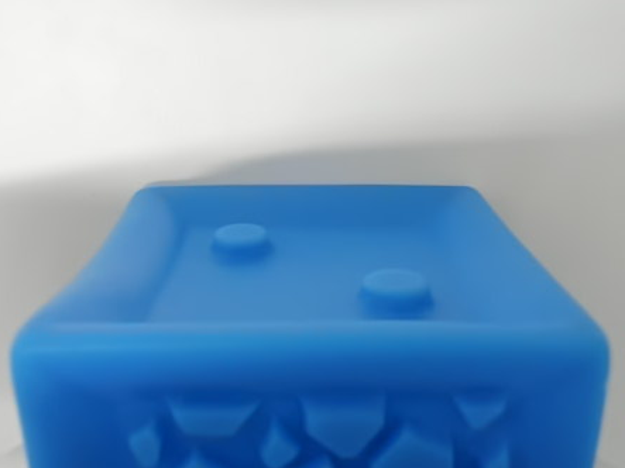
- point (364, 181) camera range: 0.108 m
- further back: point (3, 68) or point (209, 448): Point (3, 68)
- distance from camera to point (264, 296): 0.079 m
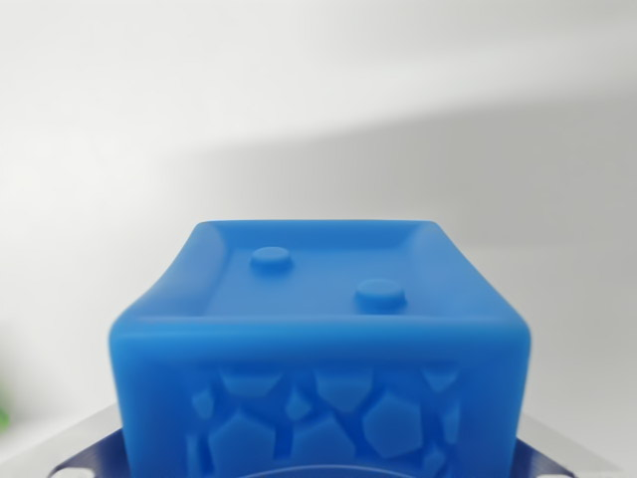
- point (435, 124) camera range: 0.199 m
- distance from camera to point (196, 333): 0.069 m
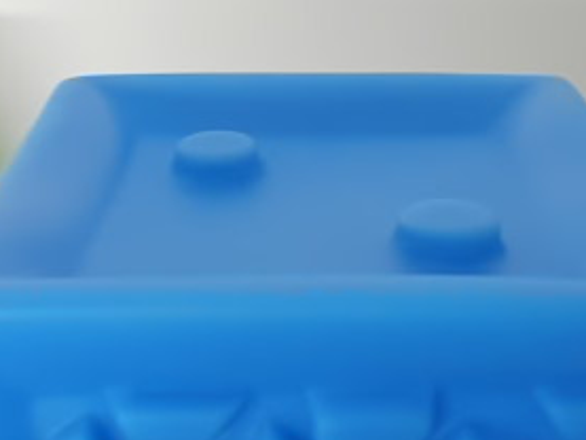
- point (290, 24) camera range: 0.245 m
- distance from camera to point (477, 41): 0.244 m
